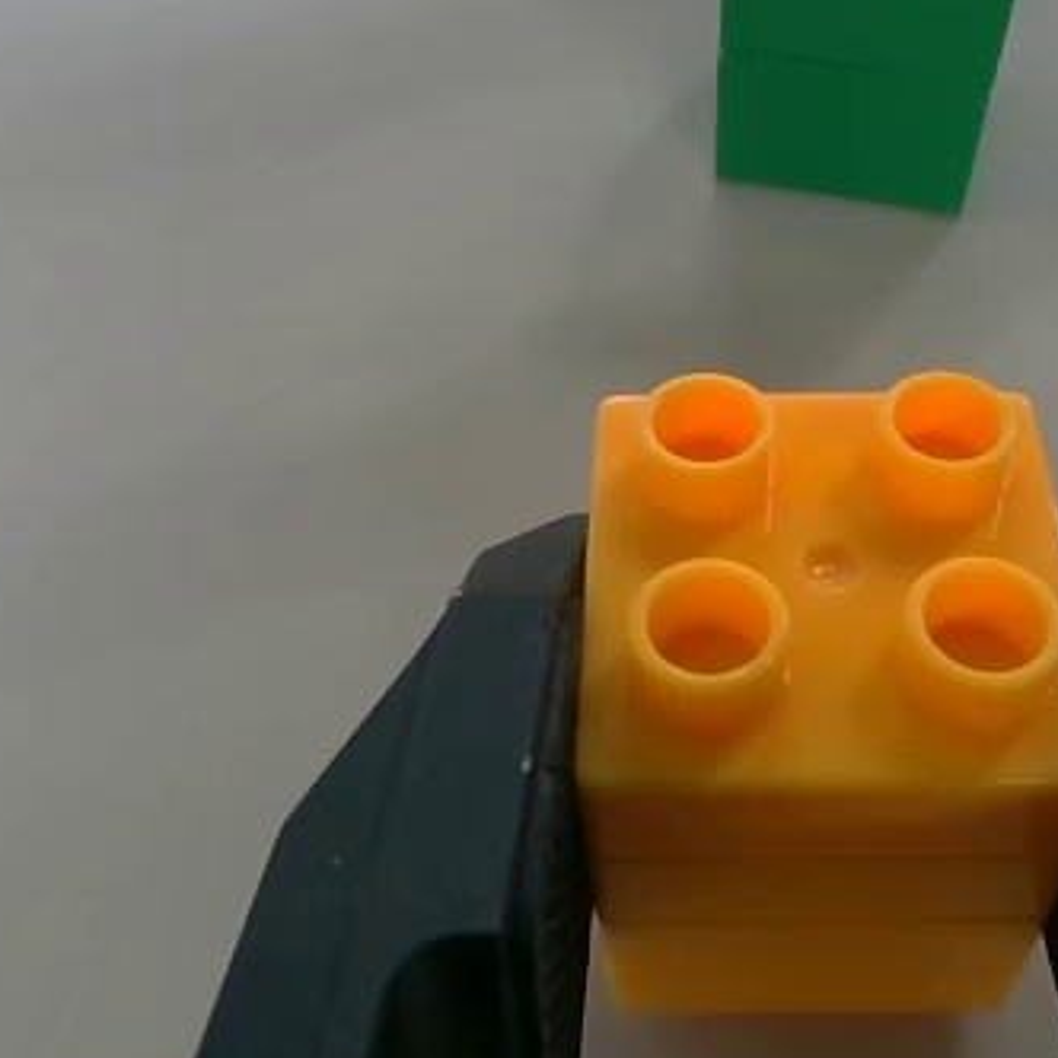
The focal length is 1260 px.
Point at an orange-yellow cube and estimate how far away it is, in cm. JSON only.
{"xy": [833, 686], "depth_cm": 7.4}
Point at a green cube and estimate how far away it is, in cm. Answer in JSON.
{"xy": [874, 1], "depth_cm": 14.4}
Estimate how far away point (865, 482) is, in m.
0.084
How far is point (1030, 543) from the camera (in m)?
0.081
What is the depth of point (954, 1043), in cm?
9.3
